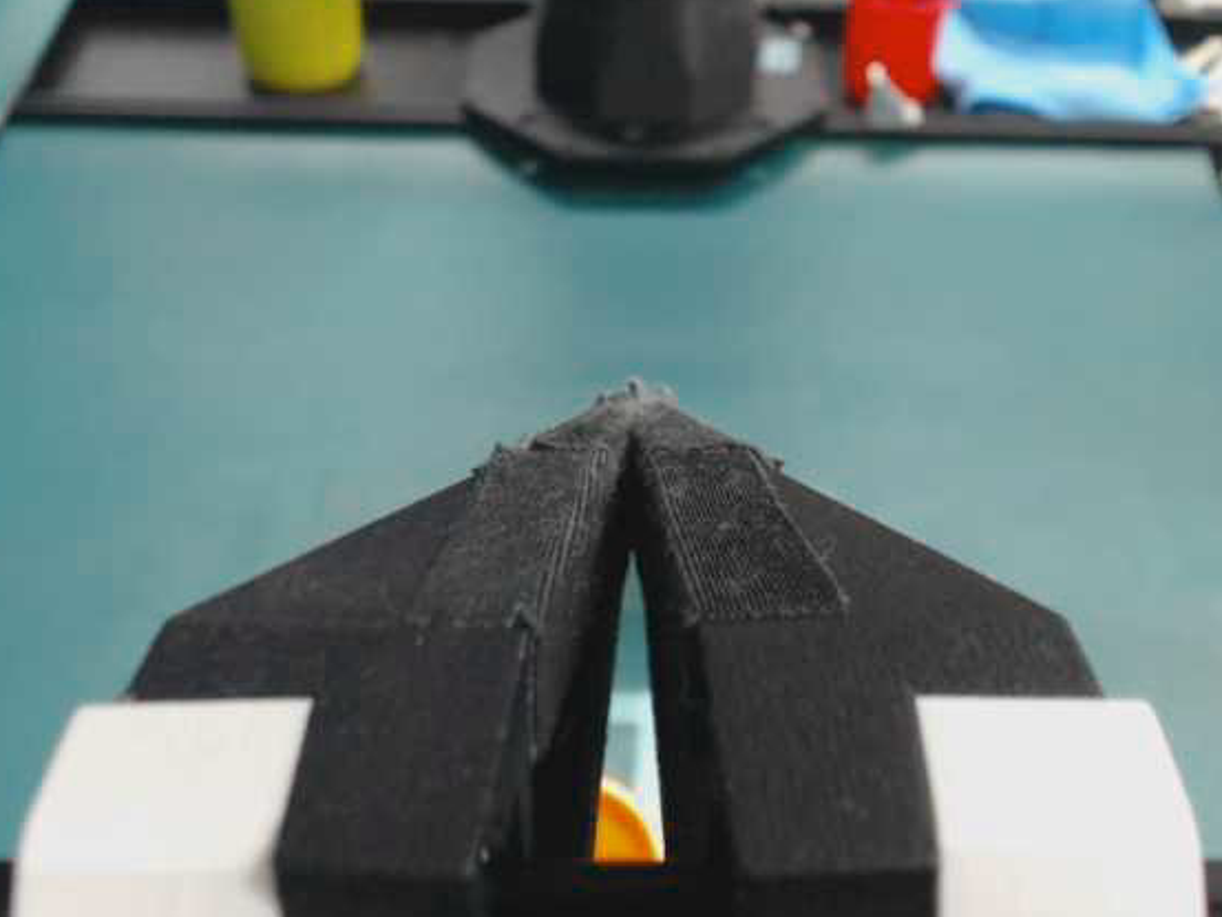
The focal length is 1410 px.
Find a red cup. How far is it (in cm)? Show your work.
Pixel: (896, 5)
Opposite edges: (846, 32), (934, 45)
Size in pixels = √((934 - 846)² + (45 - 32)²) = 89 px
True size ≈ 5.7 cm
Distance from the camera = focal length · true size / size in pixels = 1410 · 5.7 / 89 = 90.3 cm
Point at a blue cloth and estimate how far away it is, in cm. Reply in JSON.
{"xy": [1072, 54], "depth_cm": 97.9}
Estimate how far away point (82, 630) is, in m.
0.511
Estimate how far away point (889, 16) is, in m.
0.890
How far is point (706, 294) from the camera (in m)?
0.745
